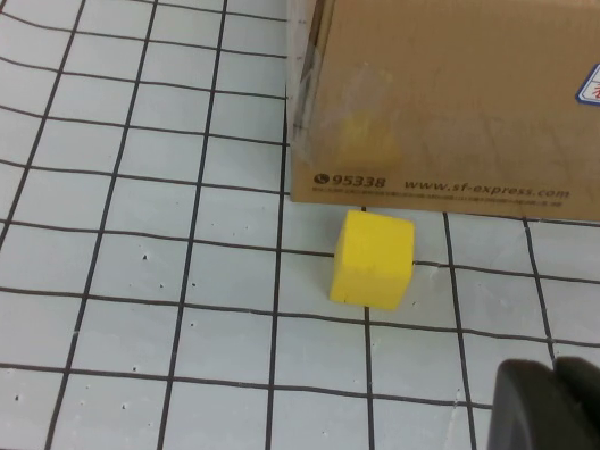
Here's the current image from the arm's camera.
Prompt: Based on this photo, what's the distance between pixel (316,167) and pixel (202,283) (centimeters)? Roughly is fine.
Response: ~9 centimeters

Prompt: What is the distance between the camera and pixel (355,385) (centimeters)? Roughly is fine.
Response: Looks like 34 centimeters.

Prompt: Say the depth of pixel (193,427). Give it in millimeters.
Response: Depth: 318 millimeters.

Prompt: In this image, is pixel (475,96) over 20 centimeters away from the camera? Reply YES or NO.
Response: YES.

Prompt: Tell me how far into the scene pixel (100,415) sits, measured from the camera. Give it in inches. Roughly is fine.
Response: It's roughly 12 inches from the lens.

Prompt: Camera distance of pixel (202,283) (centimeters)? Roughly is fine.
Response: It's roughly 37 centimeters from the lens.

